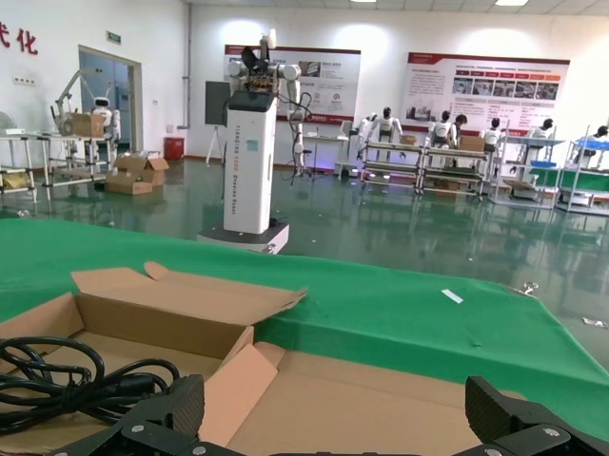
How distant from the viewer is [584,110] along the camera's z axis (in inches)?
223.14

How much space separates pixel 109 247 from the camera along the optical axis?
0.799m

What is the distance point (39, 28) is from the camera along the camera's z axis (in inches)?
181.73

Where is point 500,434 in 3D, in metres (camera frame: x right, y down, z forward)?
(0.064, 0.068, 0.122)

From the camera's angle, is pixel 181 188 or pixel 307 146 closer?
pixel 181 188

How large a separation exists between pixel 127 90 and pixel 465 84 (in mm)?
5530

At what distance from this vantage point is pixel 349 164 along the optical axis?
20.707 feet

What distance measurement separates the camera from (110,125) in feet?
16.593

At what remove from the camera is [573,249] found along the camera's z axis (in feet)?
12.245

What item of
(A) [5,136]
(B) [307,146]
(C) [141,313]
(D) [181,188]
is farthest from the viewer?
(B) [307,146]

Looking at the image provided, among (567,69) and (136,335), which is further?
(567,69)

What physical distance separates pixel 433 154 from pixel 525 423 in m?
6.049

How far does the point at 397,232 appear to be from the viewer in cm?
389.9

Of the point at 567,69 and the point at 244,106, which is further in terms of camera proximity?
the point at 567,69

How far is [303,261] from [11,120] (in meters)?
5.240

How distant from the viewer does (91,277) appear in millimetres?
552

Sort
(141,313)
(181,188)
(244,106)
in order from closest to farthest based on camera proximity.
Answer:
1. (141,313)
2. (244,106)
3. (181,188)

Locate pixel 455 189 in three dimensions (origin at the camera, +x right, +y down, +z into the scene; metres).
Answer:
(2.334, -0.642, 5.836)

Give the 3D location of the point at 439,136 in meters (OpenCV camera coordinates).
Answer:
(2.052, -1.458, 5.752)

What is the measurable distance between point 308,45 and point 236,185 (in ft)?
15.322

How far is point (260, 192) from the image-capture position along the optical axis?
255.6 cm

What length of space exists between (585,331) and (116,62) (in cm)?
672.2

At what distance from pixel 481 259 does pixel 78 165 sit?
5.077 m
